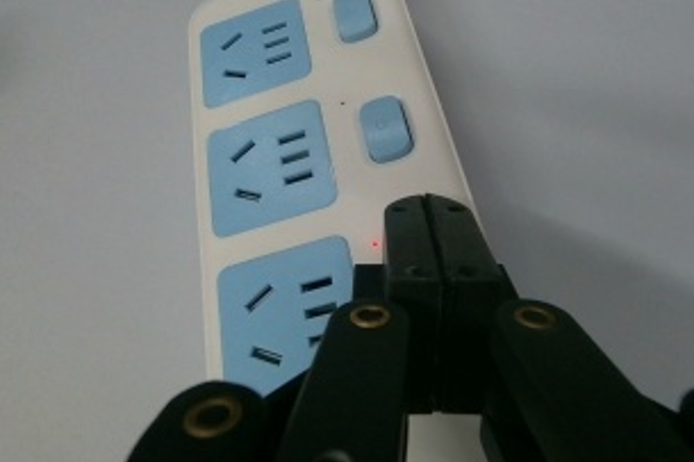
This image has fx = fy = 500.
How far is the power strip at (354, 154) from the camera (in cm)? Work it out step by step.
Physical size ≈ 6.7 cm
Opposite edges: (198, 207), (444, 125)
Size in the image = √((444 - 198)² + (207 - 125)²) = 259 px
Distance from the camera = focal length × physical size / size in the image = 500 × 6.7 / 259 = 12.9 cm
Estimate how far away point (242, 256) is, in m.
0.12
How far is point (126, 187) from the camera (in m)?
0.17
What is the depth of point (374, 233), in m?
0.12
